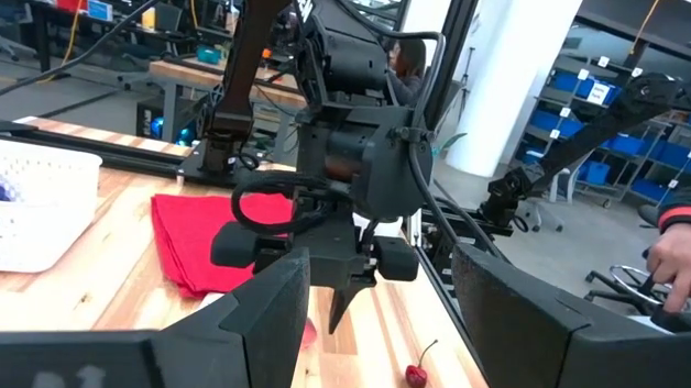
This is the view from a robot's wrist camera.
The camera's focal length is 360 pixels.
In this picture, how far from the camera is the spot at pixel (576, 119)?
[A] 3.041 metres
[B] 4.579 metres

[B]

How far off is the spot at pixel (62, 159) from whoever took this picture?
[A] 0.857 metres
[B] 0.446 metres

[B]

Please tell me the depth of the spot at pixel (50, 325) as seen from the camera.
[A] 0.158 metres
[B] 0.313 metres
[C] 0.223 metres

[B]

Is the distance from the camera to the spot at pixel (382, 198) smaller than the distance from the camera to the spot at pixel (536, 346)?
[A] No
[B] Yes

[A]

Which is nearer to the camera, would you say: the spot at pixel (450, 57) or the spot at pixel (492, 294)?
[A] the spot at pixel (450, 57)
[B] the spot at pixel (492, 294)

[B]

